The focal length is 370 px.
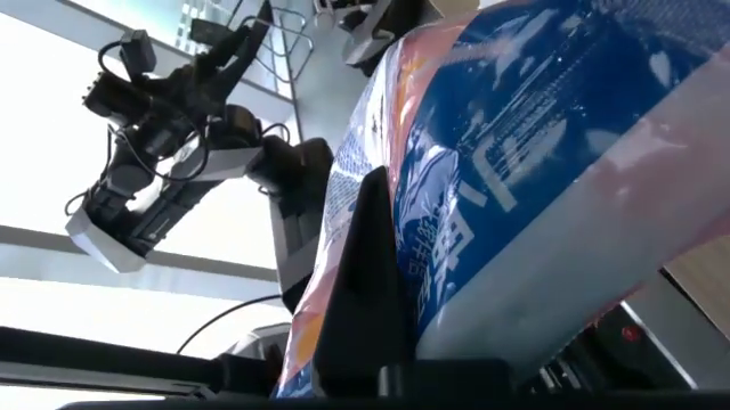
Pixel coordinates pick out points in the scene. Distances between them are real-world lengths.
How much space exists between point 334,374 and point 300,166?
548mm

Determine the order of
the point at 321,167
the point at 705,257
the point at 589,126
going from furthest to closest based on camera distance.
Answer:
the point at 321,167, the point at 705,257, the point at 589,126

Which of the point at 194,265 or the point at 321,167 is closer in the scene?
the point at 321,167

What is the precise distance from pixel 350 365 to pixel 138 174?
55.7 cm

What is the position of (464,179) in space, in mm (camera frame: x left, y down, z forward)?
(-17, -4, 62)

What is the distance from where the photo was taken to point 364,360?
2.57 inches

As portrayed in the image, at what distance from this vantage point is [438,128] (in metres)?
0.07

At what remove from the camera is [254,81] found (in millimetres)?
3210

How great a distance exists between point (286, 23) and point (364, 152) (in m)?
3.80

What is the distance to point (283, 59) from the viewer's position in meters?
3.49

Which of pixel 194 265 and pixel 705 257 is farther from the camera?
pixel 194 265

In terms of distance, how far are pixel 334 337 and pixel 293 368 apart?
0.05m

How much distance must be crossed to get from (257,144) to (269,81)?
9.758 ft

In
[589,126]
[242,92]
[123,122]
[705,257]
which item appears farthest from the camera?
[242,92]

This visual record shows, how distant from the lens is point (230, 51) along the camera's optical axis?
19.69 inches

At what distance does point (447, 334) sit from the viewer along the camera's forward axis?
62 mm

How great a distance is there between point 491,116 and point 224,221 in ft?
6.89

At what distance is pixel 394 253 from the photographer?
0.08m

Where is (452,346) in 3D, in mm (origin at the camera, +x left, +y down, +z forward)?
(-15, 24, 62)

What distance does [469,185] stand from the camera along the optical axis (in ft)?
0.20

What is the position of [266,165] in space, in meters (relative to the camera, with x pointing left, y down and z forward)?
(0.149, -0.059, 0.565)

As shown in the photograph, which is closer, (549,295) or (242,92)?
(549,295)

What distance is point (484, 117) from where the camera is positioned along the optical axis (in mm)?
61
